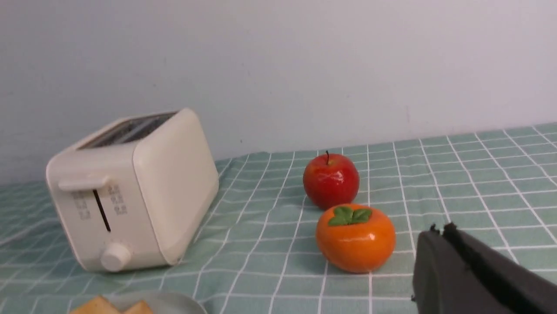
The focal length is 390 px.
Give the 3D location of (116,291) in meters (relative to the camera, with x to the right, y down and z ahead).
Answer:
(-0.205, 0.152, 0.476)

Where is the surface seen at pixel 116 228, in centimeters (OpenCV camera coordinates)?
(-19.6, 7.4, 45.6)

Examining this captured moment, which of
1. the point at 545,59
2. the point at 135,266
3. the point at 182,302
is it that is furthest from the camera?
the point at 545,59

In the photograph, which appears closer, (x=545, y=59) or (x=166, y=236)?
(x=166, y=236)

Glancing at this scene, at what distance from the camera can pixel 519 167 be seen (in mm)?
567

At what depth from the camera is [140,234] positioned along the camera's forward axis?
18.03 inches

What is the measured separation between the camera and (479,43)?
0.674 metres

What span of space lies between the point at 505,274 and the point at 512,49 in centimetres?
70.3

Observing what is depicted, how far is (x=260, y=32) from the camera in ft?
2.406

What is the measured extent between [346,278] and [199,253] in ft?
0.683

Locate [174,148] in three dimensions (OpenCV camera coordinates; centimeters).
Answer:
(-14.8, -2.1, 52.1)

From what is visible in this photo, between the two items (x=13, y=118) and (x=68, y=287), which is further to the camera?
(x=13, y=118)

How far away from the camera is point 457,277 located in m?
0.088

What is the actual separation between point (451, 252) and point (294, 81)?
0.692 m

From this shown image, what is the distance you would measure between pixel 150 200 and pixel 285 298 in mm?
186

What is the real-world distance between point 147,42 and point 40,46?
0.241 meters

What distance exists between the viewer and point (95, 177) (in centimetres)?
43.0

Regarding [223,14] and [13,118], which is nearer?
[223,14]

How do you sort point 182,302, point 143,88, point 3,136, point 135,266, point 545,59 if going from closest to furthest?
1. point 182,302
2. point 135,266
3. point 545,59
4. point 143,88
5. point 3,136

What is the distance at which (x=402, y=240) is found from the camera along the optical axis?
462 mm

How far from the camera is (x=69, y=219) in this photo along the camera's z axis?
458 millimetres

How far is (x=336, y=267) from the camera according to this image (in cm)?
43.7

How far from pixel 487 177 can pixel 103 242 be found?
0.510m
